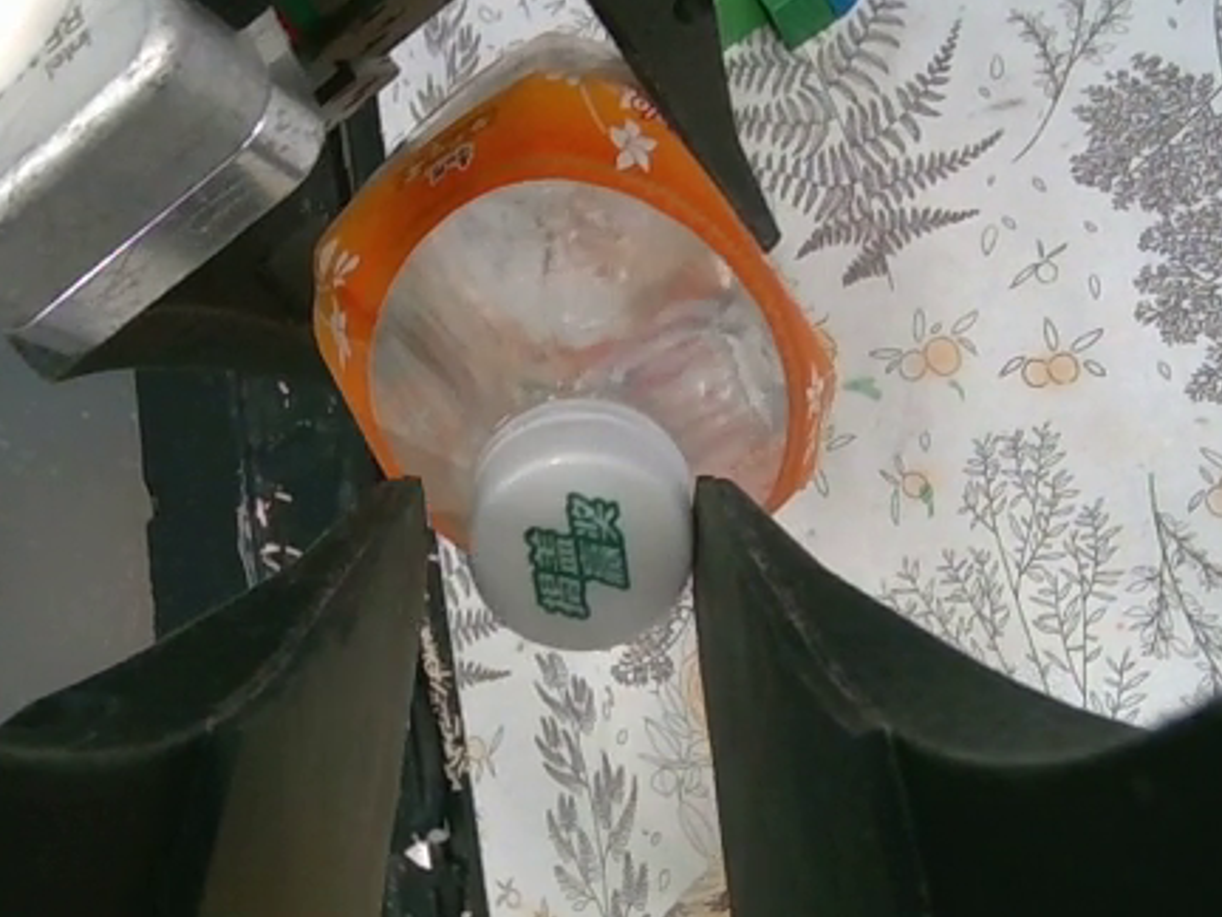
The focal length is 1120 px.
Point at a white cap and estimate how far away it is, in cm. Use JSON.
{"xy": [584, 485], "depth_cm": 13.6}
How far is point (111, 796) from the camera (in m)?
0.04
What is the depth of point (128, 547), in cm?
49.1
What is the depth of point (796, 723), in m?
0.07
